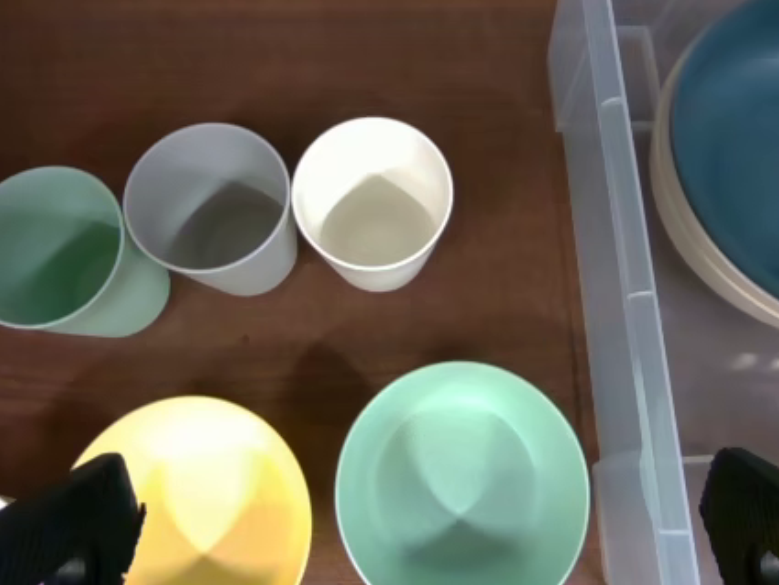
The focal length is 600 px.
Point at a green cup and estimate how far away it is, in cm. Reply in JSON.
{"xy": [464, 472], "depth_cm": 32.6}
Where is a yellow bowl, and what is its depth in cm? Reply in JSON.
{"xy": [219, 483], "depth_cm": 32.0}
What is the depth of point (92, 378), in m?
0.336
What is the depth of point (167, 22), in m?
0.408
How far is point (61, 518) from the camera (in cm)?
7.6
